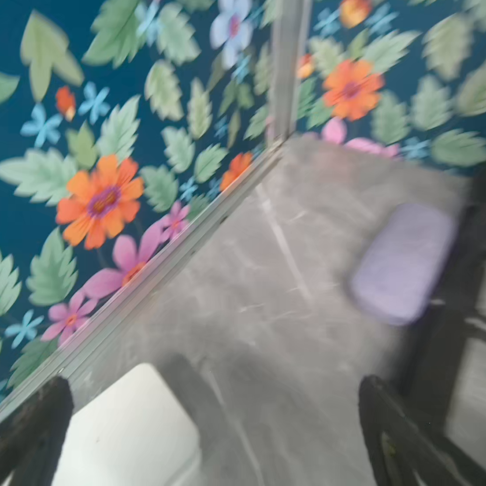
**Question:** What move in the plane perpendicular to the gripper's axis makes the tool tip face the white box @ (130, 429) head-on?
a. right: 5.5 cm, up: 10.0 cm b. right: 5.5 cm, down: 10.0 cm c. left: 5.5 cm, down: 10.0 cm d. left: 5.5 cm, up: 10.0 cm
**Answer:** c. left: 5.5 cm, down: 10.0 cm

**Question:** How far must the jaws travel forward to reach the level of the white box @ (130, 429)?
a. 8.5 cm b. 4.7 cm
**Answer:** b. 4.7 cm

